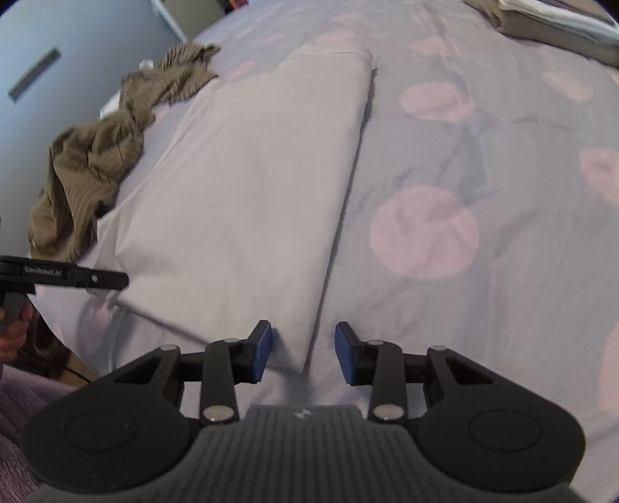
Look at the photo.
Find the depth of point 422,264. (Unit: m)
0.159 meters
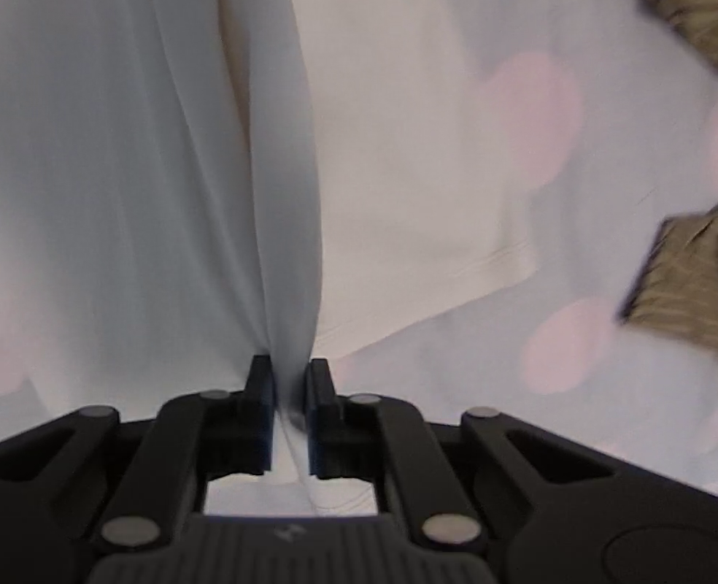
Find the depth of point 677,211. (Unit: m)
0.321 meters
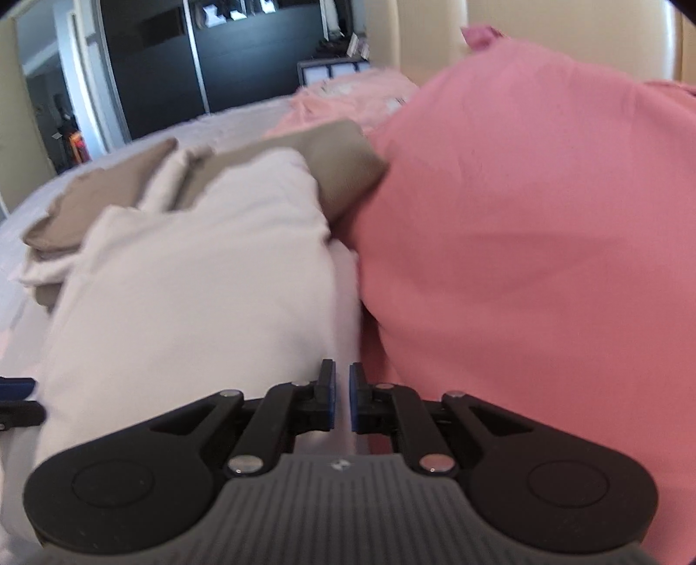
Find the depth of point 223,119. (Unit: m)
1.044 meters
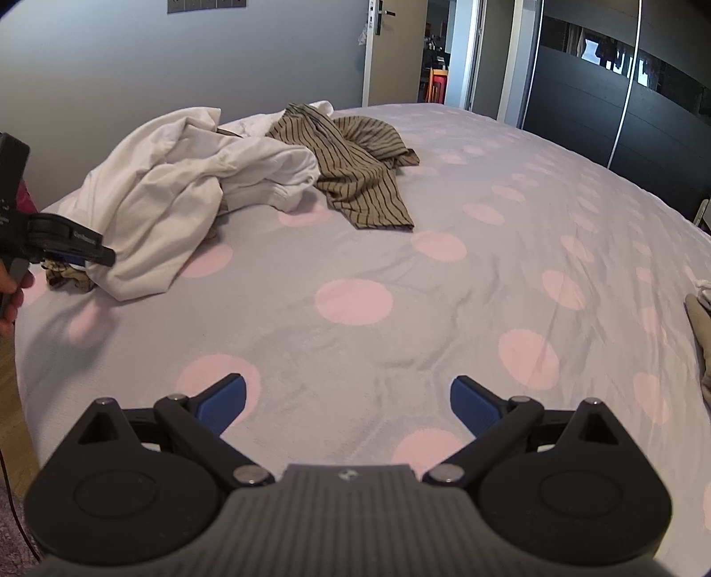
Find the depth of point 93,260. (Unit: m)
0.218 meters
